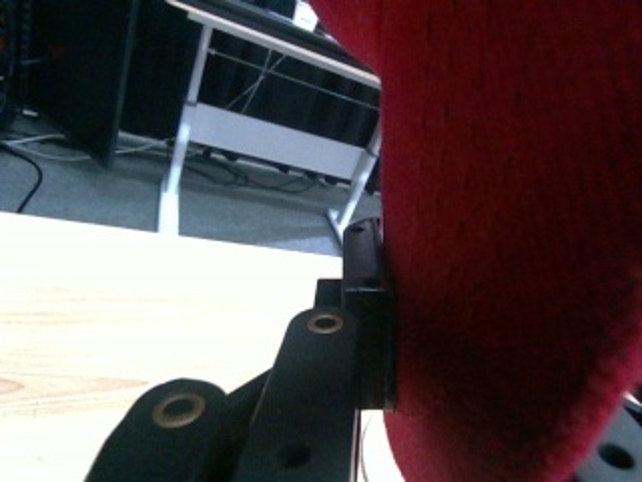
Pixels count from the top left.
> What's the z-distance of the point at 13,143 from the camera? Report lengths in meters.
1.603 meters
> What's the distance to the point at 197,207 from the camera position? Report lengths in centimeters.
170.0 centimeters
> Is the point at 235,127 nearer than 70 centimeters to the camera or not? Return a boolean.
false
